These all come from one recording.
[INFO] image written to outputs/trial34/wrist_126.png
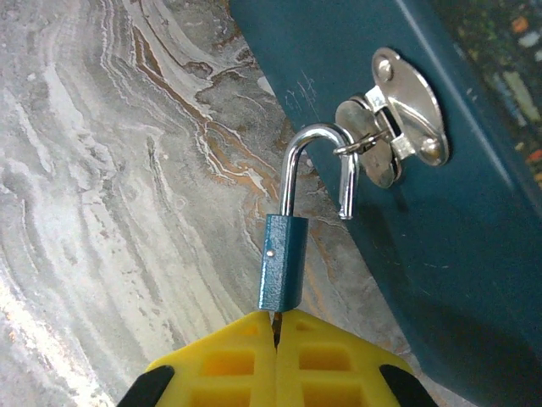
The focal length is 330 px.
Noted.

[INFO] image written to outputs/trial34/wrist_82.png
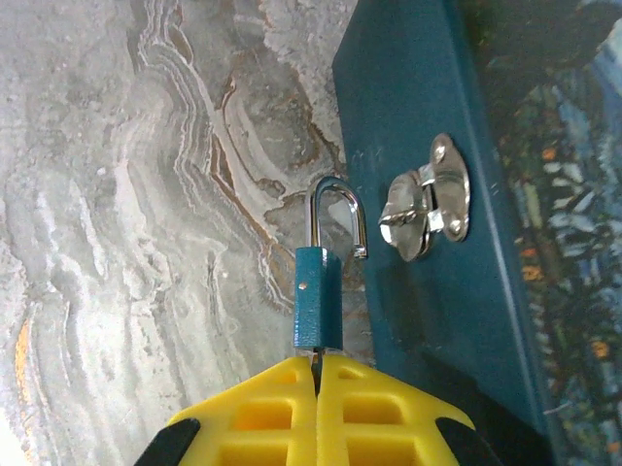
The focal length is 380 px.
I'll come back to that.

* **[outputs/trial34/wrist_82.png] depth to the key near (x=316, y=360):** 8.8 centimetres
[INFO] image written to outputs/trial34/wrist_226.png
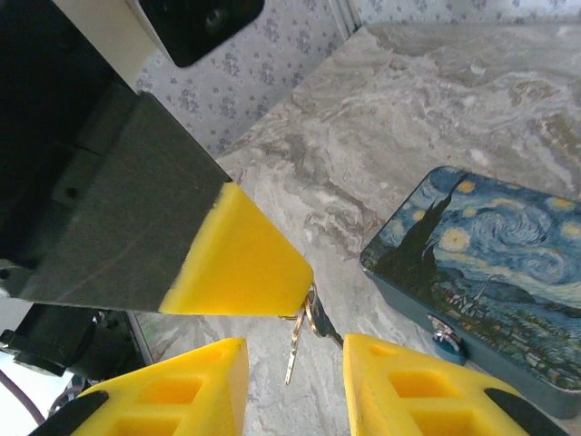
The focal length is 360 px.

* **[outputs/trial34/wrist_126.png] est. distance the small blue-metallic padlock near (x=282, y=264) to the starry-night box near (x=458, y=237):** 3.9 centimetres
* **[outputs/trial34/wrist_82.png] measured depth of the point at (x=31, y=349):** 10.9 centimetres
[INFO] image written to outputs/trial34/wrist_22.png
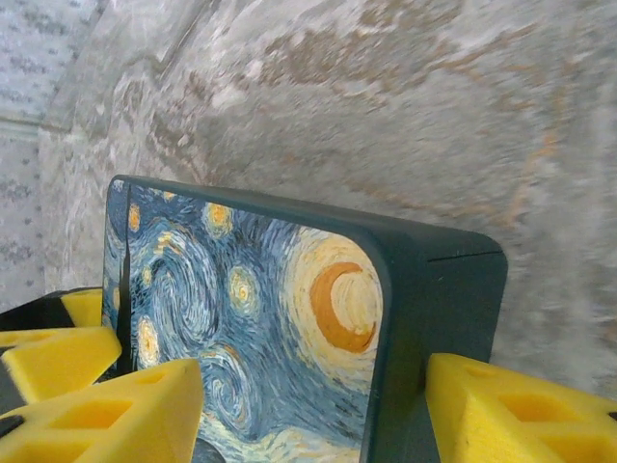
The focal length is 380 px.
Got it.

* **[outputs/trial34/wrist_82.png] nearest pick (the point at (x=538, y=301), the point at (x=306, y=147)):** the point at (x=538, y=301)
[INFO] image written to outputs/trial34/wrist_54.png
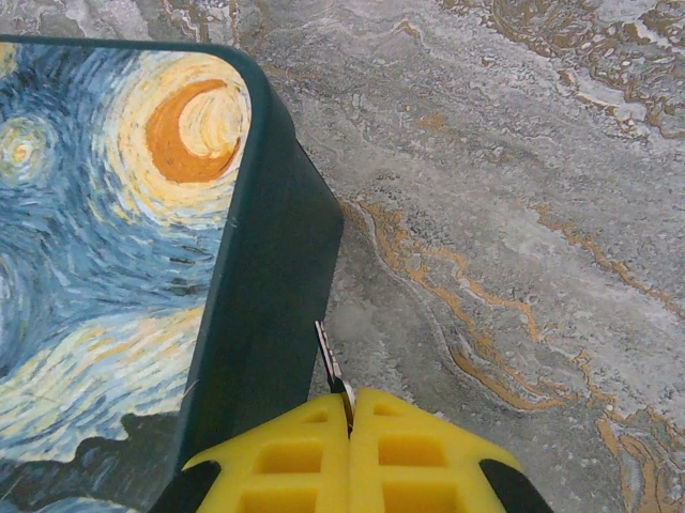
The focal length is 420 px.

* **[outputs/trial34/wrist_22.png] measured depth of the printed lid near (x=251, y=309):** 11.8 centimetres
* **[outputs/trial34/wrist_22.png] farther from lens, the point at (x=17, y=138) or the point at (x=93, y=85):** the point at (x=17, y=138)
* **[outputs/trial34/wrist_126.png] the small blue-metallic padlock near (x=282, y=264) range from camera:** 8.2 centimetres
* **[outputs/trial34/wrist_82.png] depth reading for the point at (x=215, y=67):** 14.2 centimetres
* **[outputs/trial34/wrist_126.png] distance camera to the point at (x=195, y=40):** 12.3 centimetres
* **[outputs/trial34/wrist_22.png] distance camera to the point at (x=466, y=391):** 7.2 centimetres
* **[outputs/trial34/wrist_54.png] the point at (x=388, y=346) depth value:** 13.3 centimetres
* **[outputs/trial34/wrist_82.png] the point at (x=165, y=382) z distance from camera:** 11.5 centimetres
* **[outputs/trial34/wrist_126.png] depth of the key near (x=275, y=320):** 8.5 centimetres
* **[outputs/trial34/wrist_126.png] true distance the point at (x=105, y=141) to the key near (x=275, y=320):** 8.2 centimetres
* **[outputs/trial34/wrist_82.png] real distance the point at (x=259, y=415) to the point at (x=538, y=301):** 5.5 centimetres
